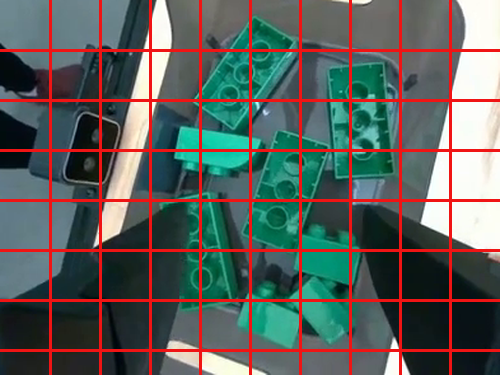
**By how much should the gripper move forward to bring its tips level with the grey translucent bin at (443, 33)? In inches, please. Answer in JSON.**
{"estimate_in": 3.8}

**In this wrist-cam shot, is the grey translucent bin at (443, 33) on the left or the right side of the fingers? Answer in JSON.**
{"estimate": "right"}

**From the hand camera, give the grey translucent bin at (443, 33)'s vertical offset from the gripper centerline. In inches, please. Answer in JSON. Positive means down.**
{"down_in": -1.6}

